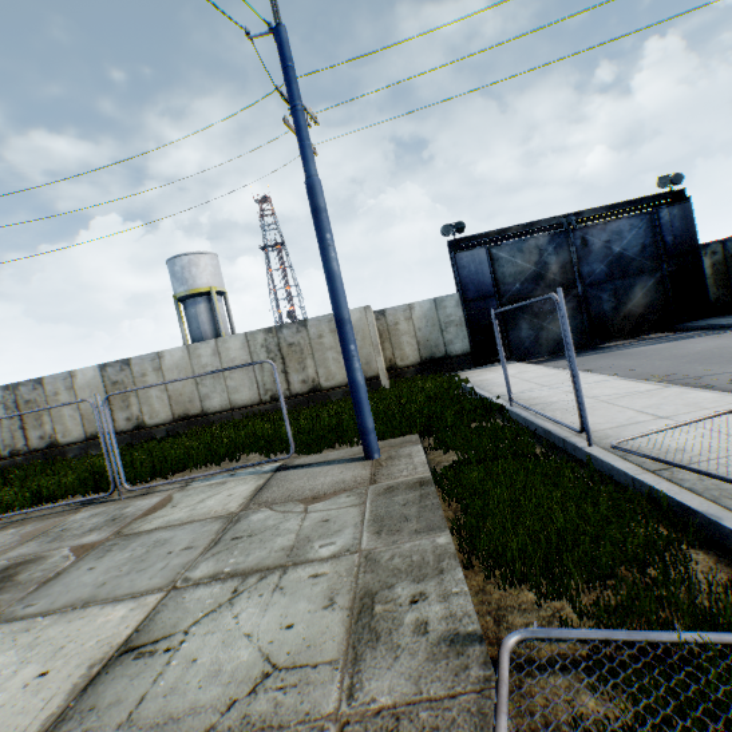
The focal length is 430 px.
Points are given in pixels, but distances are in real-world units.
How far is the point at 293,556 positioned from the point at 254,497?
2.67 m

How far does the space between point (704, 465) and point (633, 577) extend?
2221 millimetres

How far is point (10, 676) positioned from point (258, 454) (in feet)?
24.7

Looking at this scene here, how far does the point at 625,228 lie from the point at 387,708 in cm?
2242

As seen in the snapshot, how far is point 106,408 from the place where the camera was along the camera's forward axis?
8825 millimetres

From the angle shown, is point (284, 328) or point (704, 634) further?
point (284, 328)

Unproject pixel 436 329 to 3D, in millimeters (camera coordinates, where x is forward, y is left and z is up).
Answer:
(20082, -3374, 1714)

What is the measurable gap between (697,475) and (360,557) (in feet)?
11.5

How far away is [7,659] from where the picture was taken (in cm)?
383

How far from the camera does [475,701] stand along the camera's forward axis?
2298 mm

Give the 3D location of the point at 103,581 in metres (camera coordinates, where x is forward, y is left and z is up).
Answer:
(5.02, 2.99, -2.46)

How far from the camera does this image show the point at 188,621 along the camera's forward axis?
12.3ft

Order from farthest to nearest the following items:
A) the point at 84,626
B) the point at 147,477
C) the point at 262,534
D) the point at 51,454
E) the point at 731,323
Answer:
the point at 51,454 > the point at 731,323 > the point at 147,477 > the point at 262,534 > the point at 84,626

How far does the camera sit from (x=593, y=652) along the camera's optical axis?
2591 millimetres

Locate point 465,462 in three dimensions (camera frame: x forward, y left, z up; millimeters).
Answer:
(6625, -1548, -1492)

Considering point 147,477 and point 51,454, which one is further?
point 51,454

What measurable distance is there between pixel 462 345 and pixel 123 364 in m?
14.6

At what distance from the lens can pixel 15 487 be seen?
1242 cm

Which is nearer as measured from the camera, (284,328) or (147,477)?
(147,477)

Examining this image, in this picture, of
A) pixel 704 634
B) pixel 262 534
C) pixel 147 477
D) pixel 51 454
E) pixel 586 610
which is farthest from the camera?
pixel 51 454

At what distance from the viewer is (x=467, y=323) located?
20.0 metres

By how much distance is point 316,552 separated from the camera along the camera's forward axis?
452 cm

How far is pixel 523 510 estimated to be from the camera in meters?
4.43
